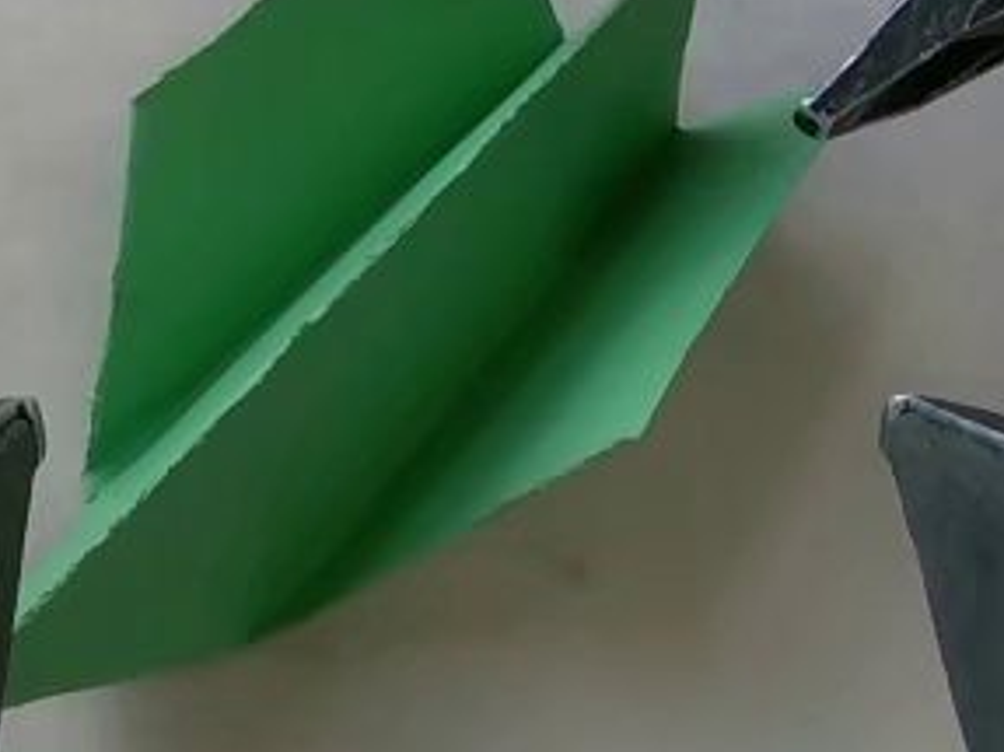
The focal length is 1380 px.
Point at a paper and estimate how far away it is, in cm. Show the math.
Position in the image: (435, 243)
Edges: (211, 49), (470, 525)
Size in pixels = √((470 − 211)² + (525 − 49)²) = 542 px
Real size ≈ 6.4 cm
Depth = focal length × real size ÷ size in pixels = 1380 × 6.4 ÷ 542 = 16.3 cm
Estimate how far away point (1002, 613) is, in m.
0.088
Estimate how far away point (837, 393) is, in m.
0.196
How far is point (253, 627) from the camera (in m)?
0.162
